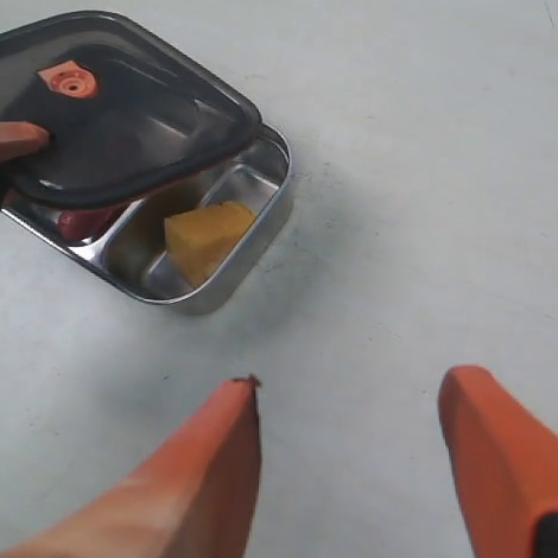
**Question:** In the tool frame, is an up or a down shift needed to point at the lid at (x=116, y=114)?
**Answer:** In the gripper's frame, pointing straight at the lid at (x=116, y=114) requires the gripper to move up.

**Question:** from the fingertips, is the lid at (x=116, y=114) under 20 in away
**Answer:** Yes.

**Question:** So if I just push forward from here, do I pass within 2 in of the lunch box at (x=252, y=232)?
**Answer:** No.

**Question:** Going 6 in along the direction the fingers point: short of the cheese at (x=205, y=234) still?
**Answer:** Yes.

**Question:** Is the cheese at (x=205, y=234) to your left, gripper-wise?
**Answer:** Yes.

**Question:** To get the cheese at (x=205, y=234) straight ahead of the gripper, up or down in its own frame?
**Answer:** For pointing at the cheese at (x=205, y=234), the required vertical shift in the end effector's frame is down.

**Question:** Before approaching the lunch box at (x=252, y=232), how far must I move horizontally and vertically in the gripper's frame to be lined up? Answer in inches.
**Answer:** Move the gripper 2.5 in to the left and 1.6 in down.

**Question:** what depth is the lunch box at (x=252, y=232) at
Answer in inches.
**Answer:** It's about 14.9 in away.

